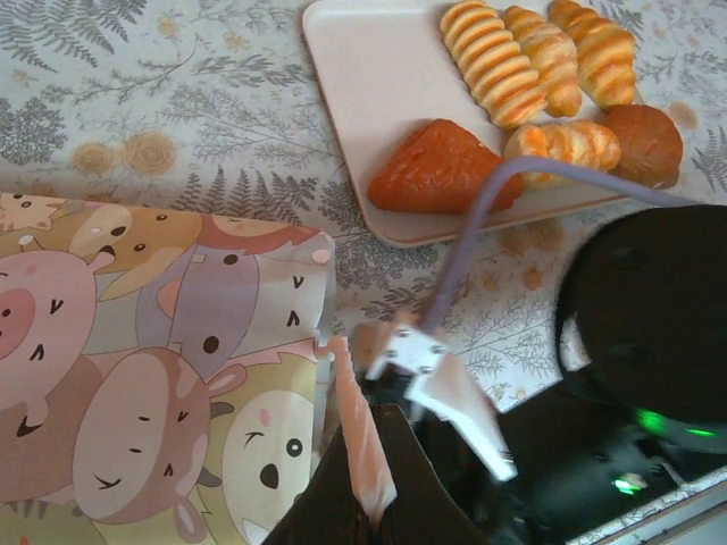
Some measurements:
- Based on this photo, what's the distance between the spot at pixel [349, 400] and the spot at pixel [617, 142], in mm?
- about 452 mm
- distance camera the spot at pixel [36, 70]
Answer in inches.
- about 13.9 in
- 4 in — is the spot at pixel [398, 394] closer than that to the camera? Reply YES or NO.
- NO
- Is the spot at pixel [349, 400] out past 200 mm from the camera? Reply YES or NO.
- NO
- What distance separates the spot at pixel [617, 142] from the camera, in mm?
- about 432 mm
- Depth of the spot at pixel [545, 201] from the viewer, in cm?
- about 43.8 cm
